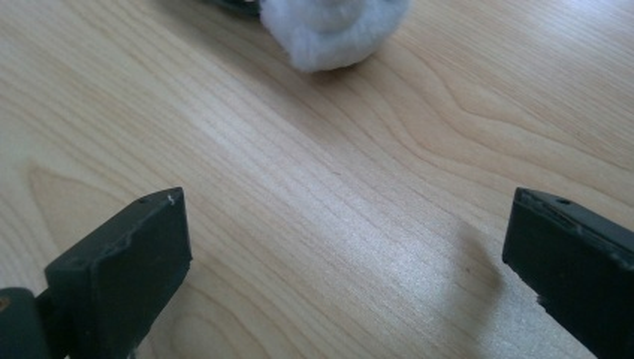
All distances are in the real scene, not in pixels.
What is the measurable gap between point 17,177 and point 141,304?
89mm

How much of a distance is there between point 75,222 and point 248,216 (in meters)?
0.058

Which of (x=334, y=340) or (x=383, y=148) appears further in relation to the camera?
(x=383, y=148)

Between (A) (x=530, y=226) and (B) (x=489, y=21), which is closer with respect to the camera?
(A) (x=530, y=226)

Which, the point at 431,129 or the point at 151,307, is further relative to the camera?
the point at 431,129

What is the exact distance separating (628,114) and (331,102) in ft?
0.378

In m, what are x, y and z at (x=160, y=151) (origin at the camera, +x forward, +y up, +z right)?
(0.118, 0.010, -0.057)

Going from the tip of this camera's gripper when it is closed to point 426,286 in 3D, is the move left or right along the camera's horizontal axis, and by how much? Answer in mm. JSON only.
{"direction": "right", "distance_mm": 25}

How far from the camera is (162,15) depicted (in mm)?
147

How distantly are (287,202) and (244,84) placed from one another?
0.178 feet

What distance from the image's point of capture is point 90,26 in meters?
0.145

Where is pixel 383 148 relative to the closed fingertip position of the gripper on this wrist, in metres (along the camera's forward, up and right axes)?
(0.006, 0.018, 0.016)

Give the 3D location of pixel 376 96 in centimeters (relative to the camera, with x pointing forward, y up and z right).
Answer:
(12.8, 3.3, 2.4)

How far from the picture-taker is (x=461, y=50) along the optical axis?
0.455 ft

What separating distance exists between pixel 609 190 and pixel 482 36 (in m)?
0.079

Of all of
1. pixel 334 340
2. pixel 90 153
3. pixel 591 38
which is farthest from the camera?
pixel 591 38

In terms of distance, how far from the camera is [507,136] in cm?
12.1

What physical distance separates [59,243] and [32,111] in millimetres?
58

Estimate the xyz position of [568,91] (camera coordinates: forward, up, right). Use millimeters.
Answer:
(130, 35, 102)

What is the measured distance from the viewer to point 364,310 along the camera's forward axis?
3.79 inches

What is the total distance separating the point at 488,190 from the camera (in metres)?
0.112

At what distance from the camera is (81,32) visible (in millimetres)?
143

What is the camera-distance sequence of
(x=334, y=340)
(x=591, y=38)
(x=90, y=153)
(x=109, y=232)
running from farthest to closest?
(x=591, y=38) > (x=90, y=153) > (x=334, y=340) > (x=109, y=232)

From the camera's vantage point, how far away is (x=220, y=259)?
0.336 ft

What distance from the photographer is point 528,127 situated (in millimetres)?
122

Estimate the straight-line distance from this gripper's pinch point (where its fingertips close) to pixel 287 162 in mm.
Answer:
23

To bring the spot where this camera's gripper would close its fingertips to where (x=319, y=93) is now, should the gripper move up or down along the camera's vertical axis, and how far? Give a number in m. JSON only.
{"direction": "up", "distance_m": 0.041}
